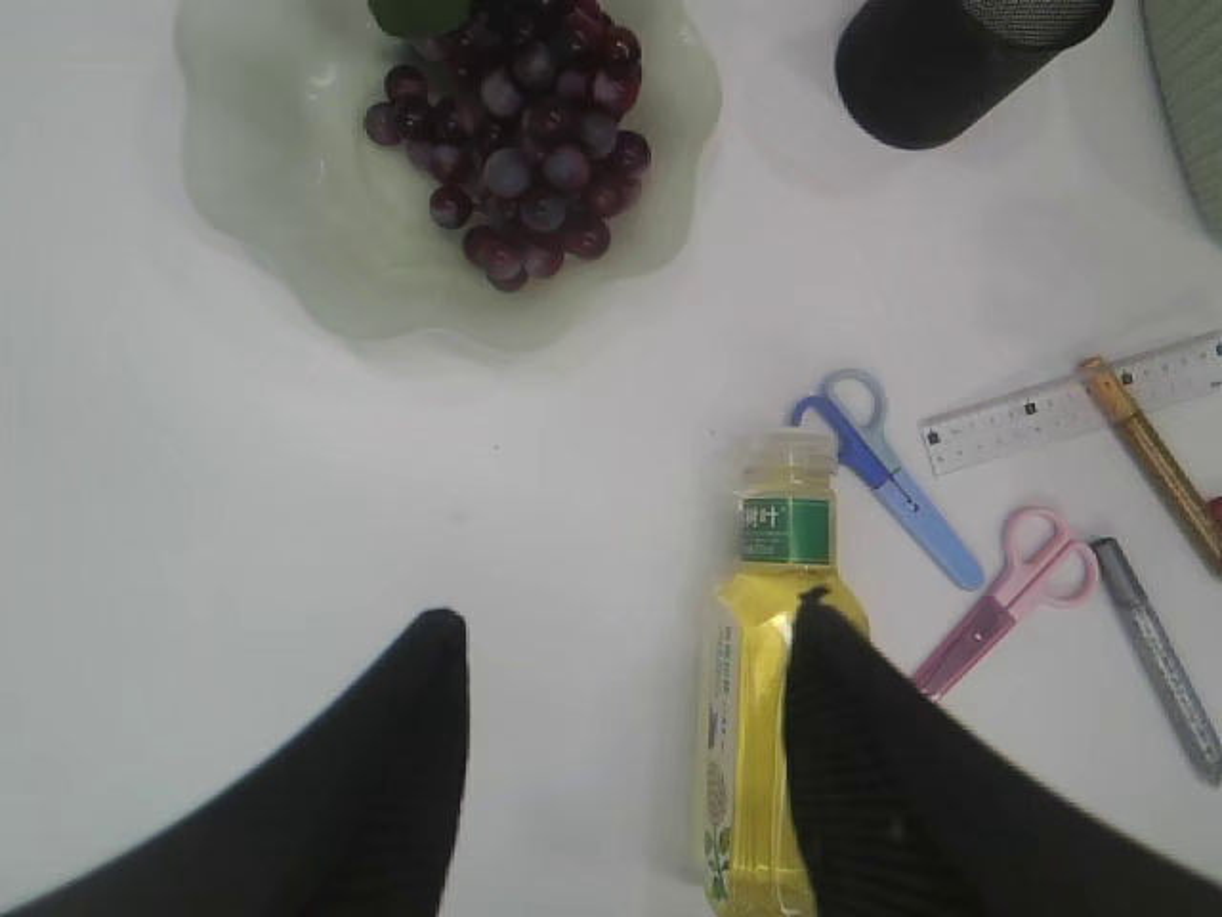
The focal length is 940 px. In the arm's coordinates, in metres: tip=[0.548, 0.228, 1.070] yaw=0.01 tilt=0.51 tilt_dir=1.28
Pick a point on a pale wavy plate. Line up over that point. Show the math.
Pale wavy plate: at (287, 211)
Where the gripper would land: (508, 573)
Offset right in the picture ≈ -0.097 m
Offset up in the picture ≈ 0.153 m
Picture right, in the arm's axes = (cos(yaw), sin(yaw)) = (cos(0.01), sin(0.01)) = (1.000, 0.010)
Picture up, in the arm's axes = (-sin(yaw), cos(yaw)) = (-0.010, 1.000)
Move = offset right × picture right + offset up × picture up = -0.097 × (1.000, 0.010) + 0.153 × (-0.010, 1.000) = (-0.099, 0.152) m
New position = tip + move = (0.548, 0.228) + (-0.099, 0.152) = (0.449, 0.380) m
Distance to move = √((-0.099)² + 0.152²) = 0.181 m
Lined up to begin with (within 0.02 m)? 0.181 ≥ 0.02, so no
